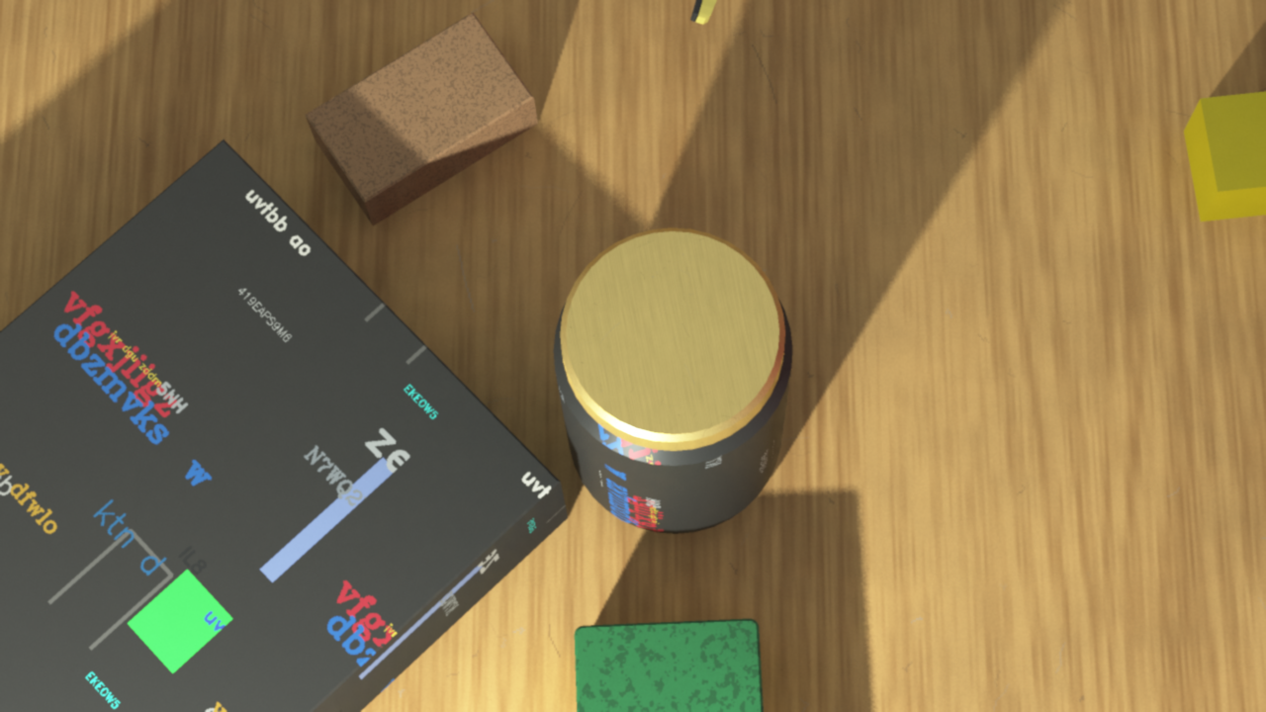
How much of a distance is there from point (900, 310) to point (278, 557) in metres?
0.26

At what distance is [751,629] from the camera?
85.0 centimetres

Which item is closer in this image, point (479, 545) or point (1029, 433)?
point (479, 545)

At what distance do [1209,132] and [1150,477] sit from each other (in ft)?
0.43

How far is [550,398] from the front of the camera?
3.010ft

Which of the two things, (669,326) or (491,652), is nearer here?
(669,326)

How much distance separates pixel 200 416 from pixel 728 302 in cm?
20.0

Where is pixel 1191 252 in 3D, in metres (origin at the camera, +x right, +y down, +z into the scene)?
(0.214, -0.040, 0.929)

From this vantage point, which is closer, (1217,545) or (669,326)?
(669,326)

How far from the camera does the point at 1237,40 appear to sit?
37.58 inches

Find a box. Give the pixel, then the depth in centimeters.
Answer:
(422, 118), 92.3 centimeters

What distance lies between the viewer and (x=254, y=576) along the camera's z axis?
2.761 feet

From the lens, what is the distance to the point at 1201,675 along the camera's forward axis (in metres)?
0.88

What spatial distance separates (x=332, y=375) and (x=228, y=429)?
0.04 m

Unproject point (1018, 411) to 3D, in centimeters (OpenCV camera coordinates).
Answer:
(14.5, 2.1, 91.2)

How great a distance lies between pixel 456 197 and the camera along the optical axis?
37.11 inches

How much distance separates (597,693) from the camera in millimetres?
844

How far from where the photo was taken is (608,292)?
79.6 centimetres
